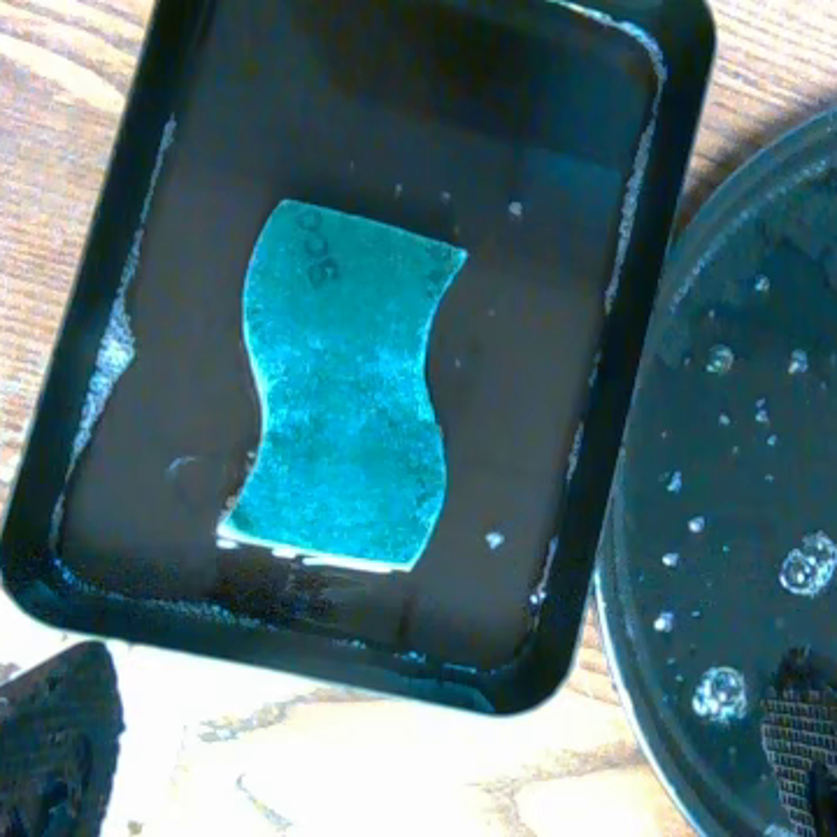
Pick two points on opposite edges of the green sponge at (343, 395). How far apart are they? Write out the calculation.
Real size ~ 12.5 cm
Edges: (325, 563), (364, 219)
Apparent size = sqrt((364 - 325)**2 + (563 - 219)**2) = 346 px
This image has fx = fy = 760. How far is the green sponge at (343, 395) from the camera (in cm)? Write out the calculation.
Distance = focal length * real size / apparent size = 760 * 12.5 / 346 = 27.5 cm
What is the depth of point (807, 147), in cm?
30.5
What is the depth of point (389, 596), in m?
0.282
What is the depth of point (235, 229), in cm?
27.5
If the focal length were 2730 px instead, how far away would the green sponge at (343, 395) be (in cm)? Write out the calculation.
Distance = focal length * real size / apparent size = 2730 * 12.5 / 346 = 98.6 cm
